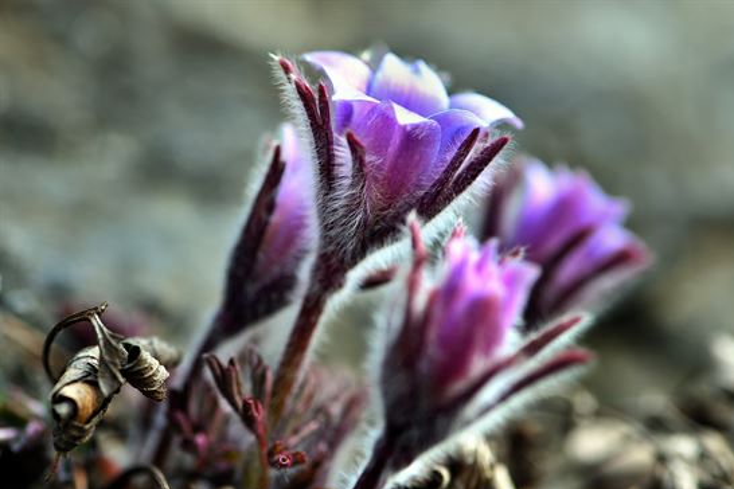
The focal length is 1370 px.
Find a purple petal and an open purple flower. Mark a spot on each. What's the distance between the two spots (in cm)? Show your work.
Purple petal: pixel (288, 211), depth: about 21.3 cm
Open purple flower: pixel (378, 167), depth: about 19.1 cm
Gap in the image plane: about 1.6 cm
Depth gap = 21.3 - 19.1 = 2.2 cm
Total distance = sqrt(gap in the image plane^2 + depth gap^2) = sqrt(1.6^2 + 2.2^2) = 2.7 cm
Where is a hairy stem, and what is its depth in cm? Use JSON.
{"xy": [182, 391], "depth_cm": 21.3}
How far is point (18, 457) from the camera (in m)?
0.216
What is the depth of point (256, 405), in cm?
19.9
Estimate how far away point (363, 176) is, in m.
0.190
